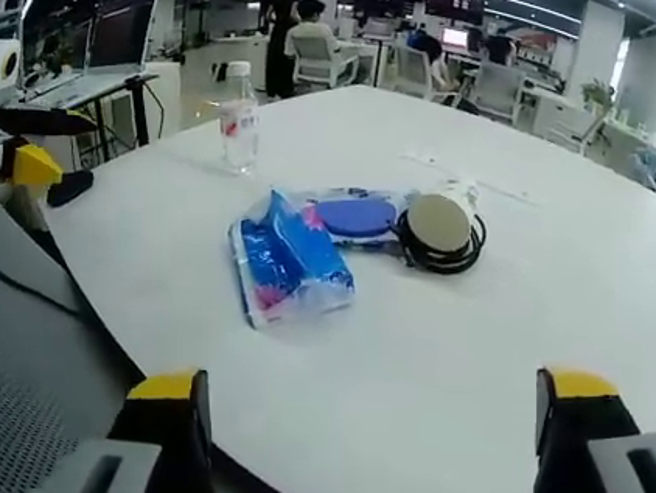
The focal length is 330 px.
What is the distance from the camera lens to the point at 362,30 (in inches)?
123.88

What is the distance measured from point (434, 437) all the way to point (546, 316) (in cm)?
19.6

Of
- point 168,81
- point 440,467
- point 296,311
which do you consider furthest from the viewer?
point 168,81

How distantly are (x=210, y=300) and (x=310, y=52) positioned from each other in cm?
298.9

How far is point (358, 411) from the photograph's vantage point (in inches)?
8.72

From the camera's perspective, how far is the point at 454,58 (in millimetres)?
2711

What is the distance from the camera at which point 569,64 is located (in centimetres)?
372.9

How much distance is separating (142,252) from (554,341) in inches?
18.26

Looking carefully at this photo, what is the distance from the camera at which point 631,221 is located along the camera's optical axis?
495 millimetres

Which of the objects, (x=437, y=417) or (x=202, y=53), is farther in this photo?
(x=202, y=53)

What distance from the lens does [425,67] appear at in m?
2.11

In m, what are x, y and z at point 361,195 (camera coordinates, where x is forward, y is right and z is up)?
(0.457, 0.047, 0.072)

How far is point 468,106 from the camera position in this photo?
2.41 meters

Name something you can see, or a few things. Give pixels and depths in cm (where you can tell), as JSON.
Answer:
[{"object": "blue round-lidded pouch", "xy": [356, 213], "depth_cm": 41.4}, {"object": "black coiled cable", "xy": [445, 262]}, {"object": "blue tissue pack", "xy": [288, 274], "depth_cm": 29.4}, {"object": "red label", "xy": [237, 132], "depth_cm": 46.1}, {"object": "round white table", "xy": [616, 304], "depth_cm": 30.3}]

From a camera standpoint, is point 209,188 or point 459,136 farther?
point 459,136

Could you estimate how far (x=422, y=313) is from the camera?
0.988 feet

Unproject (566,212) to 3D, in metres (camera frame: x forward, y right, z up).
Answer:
(0.490, 0.440, 0.061)

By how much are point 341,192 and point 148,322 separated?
305 millimetres
